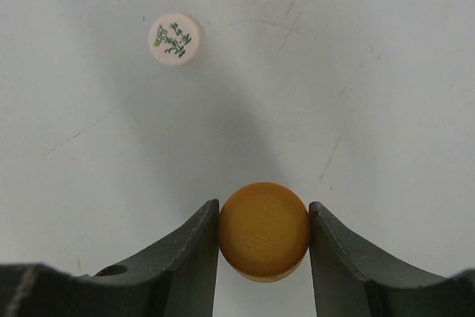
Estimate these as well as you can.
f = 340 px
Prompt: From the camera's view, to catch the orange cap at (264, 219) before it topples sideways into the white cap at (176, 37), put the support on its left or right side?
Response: left

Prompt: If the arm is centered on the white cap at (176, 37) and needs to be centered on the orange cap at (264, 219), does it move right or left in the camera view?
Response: right

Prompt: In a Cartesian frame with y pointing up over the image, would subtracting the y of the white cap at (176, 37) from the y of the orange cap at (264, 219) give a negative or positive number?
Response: negative

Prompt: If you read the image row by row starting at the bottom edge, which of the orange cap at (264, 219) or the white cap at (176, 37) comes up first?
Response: the orange cap

